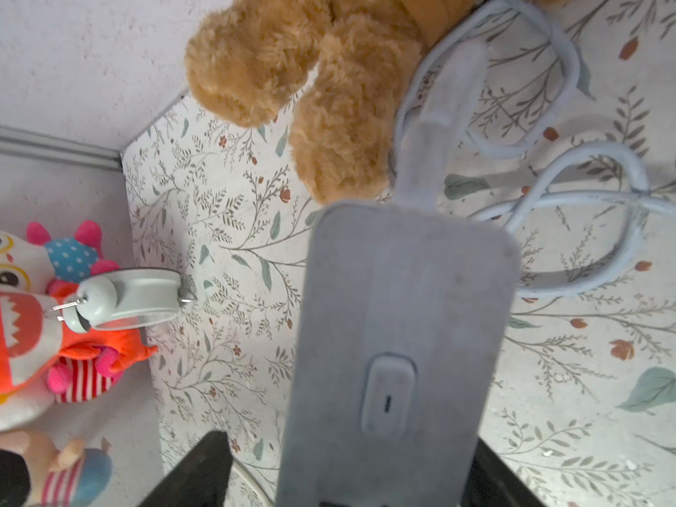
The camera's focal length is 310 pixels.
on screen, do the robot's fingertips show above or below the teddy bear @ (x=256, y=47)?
The robot's fingertips appear below the teddy bear @ (x=256, y=47) in the image.
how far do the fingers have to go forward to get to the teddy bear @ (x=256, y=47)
Close to 7 in.
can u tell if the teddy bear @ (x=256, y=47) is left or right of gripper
That's left.
